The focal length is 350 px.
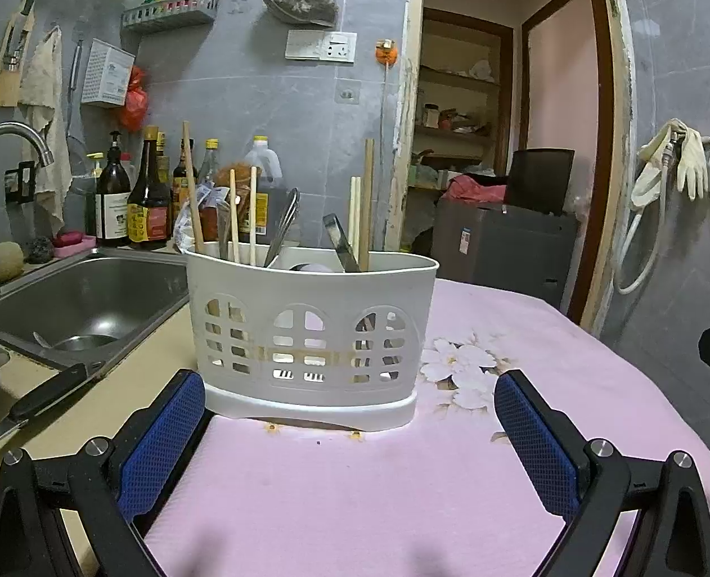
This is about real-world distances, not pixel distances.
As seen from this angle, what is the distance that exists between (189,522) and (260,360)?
0.124 meters

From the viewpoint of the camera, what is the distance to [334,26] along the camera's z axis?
0.676m

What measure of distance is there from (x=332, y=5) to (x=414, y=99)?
31.8 cm

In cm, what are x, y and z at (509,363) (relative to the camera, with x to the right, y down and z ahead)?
(18.1, 8.9, 37.2)

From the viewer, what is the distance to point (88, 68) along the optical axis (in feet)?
1.613

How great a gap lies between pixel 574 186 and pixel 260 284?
1.531 meters

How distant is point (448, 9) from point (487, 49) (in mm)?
387

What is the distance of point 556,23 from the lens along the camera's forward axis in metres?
1.174

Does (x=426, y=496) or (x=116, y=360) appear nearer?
(x=426, y=496)

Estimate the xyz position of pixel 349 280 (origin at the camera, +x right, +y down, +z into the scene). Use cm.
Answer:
(-0.4, -0.5, 21.5)

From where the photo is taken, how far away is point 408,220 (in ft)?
6.998

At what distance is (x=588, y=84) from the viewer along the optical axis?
104.8cm

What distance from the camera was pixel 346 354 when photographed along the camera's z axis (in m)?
0.234

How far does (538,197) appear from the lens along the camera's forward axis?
1.384 meters

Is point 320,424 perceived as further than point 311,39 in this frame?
No

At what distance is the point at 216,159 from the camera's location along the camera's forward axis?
30.83 inches

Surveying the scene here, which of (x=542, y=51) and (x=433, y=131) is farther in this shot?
(x=433, y=131)
